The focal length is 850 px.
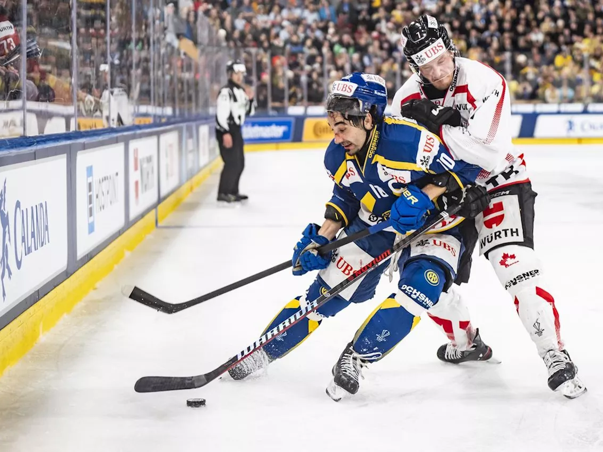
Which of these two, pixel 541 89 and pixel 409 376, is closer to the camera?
pixel 409 376

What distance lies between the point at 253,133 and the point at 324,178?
6.61m

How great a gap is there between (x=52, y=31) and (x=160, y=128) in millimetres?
3455

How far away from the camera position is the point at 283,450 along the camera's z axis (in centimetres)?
230

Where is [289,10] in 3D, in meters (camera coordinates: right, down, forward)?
(-0.29, -5.02, 19.94)

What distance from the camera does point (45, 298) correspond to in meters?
3.65

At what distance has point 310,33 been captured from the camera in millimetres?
19265

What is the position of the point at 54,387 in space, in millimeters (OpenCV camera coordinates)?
(-842, 550, 2921)

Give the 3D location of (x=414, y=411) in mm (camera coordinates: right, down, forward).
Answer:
(350, 576, 2650)

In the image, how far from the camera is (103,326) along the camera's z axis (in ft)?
12.5

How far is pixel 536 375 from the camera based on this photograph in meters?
3.05

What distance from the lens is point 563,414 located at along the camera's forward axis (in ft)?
8.57

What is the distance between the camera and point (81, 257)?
4.35m

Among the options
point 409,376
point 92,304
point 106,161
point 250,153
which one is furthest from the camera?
point 250,153

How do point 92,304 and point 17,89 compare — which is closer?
point 17,89

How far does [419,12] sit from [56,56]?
1737 cm

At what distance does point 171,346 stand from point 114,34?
119 inches

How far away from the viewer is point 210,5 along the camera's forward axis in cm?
1914

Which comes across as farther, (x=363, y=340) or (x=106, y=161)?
(x=106, y=161)

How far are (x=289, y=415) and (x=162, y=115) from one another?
6.14m

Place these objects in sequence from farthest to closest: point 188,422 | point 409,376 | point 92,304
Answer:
1. point 92,304
2. point 409,376
3. point 188,422

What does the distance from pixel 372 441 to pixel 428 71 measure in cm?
126

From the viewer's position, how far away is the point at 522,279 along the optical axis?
2.80 meters
